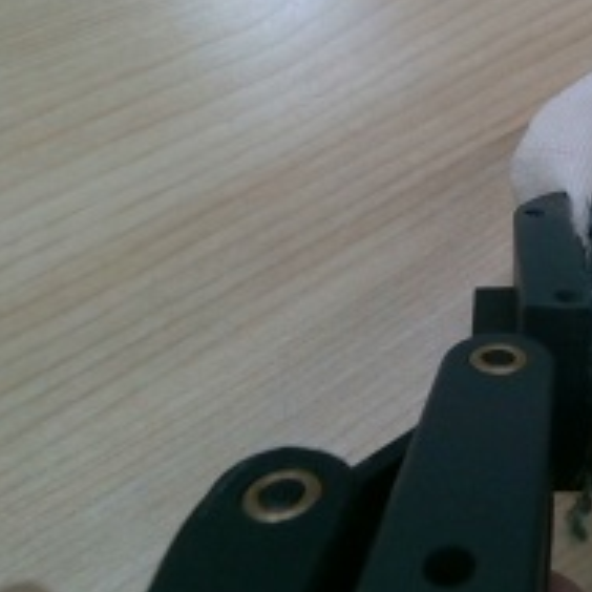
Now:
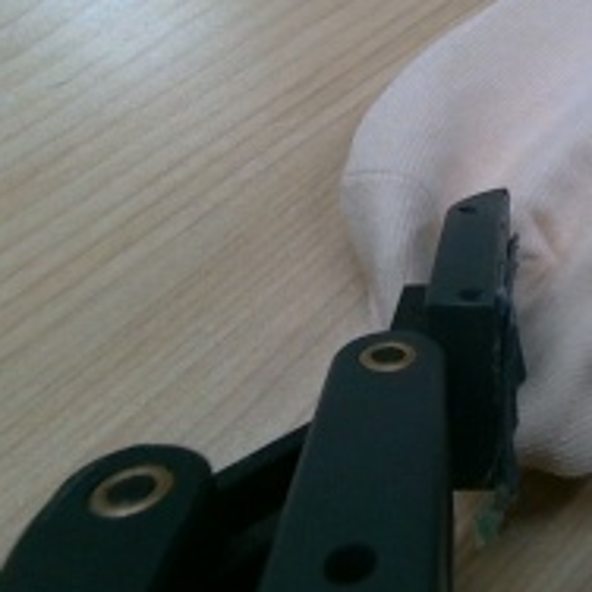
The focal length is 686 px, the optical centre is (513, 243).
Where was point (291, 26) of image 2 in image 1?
[499, 71]
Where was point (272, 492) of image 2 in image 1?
on the gripper
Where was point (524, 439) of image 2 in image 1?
out of view
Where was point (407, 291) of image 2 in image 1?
on the gripper
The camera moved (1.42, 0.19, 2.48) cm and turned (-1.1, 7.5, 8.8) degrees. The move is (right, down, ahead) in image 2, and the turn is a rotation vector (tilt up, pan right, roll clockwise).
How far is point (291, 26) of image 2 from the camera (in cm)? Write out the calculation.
Same point in image 1: (499, 71)
Lens distortion: small
Corrected for the turn = (499, 71) rotated by (1.1, -7.5, -8.8) degrees = (381, 66)
Disparity in x = 381 - 291 = 90 px
Pixels from centre = 381 - 513 = -132 px
Depth = (focal length * move right - pixels from centre * move ahead) / disparity = (686 * 1.42 - (-132) * 2.48) / 90 = (974.12 - (-327.36)) / 90 = 1301.48 / 90 = 14.5 cm
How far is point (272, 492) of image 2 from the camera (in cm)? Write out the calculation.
Same point in image 1: it moves with the camera, so can't triangulate
Estimated depth ≈ 6.7 cm
